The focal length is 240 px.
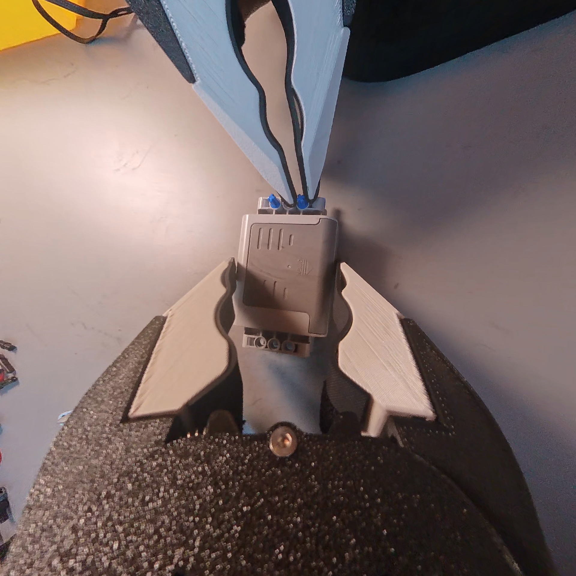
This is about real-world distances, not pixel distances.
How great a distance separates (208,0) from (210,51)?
0.042ft

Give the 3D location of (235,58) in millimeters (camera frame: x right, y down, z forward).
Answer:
(-20, -87, 92)

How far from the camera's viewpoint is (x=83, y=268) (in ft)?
0.67

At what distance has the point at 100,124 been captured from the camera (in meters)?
0.21

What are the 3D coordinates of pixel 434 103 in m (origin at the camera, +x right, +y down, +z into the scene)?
(0.091, -0.114, 0.150)

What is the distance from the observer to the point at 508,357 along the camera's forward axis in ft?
0.43

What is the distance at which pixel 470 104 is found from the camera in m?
0.14

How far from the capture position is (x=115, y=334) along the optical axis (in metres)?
0.19

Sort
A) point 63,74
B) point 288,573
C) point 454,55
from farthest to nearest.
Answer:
1. point 63,74
2. point 454,55
3. point 288,573

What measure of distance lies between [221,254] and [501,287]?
0.17 m

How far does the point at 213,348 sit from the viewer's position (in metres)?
0.08

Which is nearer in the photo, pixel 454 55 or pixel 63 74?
pixel 454 55

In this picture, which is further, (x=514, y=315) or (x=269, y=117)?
(x=269, y=117)

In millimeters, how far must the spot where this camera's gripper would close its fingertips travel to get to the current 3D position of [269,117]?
112

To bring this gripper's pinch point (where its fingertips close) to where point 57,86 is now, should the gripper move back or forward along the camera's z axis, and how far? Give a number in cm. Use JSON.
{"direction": "forward", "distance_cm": 7.4}

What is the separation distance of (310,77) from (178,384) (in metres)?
0.12

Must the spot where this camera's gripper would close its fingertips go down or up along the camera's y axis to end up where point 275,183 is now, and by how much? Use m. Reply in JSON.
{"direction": "up", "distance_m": 0.039}

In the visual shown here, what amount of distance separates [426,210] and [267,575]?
0.17 m

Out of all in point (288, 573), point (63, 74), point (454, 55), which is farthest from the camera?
point (63, 74)

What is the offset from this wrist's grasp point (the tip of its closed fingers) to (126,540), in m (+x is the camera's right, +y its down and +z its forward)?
(-0.026, 0.055, -0.113)

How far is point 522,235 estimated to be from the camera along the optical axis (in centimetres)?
13.4

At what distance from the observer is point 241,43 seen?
4.17 inches

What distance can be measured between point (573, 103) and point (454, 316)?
0.13 m

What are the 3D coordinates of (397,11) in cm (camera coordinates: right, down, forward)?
(6.3, -16.0, 14.0)

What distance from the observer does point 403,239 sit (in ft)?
0.49

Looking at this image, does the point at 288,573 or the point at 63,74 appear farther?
the point at 63,74

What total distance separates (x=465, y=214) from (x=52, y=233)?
1.053ft
